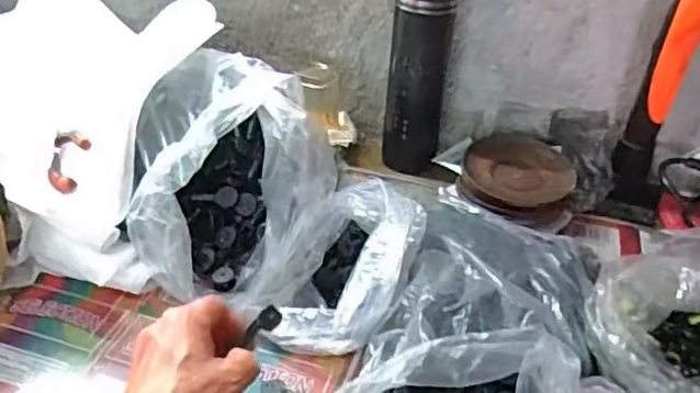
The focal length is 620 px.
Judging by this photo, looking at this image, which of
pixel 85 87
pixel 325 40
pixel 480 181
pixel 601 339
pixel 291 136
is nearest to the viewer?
pixel 601 339

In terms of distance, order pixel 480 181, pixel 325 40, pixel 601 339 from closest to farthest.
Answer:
pixel 601 339 < pixel 480 181 < pixel 325 40

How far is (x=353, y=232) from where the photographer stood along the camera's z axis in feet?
1.912

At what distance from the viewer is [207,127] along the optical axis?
1.621 feet

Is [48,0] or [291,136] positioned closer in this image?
[291,136]

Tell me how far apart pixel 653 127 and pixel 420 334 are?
396mm

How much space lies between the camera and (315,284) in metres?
0.522

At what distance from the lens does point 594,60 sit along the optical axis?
695 millimetres

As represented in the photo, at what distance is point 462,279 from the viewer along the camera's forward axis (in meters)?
0.490

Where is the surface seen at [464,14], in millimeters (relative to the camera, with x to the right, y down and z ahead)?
(130, -207, 706)

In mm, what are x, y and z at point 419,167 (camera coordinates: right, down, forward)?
(83, -35, 736)

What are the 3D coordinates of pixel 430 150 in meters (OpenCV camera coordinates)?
(0.095, -0.054, 0.734)

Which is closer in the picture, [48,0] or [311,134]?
[311,134]

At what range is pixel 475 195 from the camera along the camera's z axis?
67.3cm

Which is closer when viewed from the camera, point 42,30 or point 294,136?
point 294,136

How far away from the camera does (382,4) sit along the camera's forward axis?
0.721 m

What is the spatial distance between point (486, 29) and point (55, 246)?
0.500 metres

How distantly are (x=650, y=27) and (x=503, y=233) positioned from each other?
0.304 metres

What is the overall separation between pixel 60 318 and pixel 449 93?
48.7 cm

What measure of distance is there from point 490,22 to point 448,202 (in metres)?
0.228

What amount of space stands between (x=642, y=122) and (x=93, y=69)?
681mm

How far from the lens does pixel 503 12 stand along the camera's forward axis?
69.1 centimetres

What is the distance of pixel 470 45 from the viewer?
0.720m
